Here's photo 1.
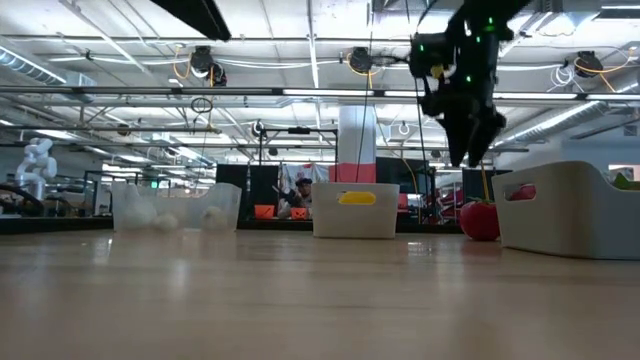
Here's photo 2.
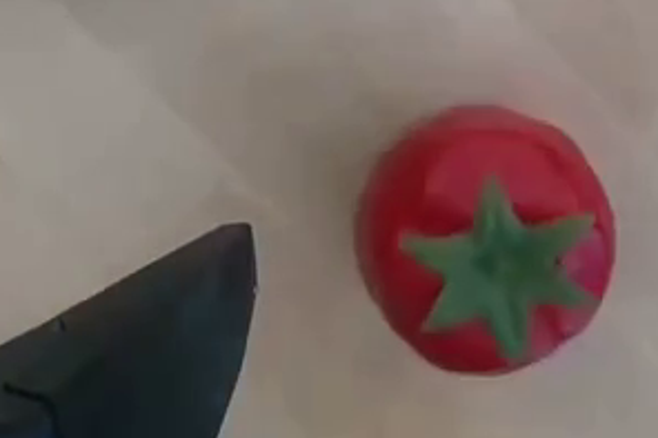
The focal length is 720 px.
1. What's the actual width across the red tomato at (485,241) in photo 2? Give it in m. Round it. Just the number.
0.06
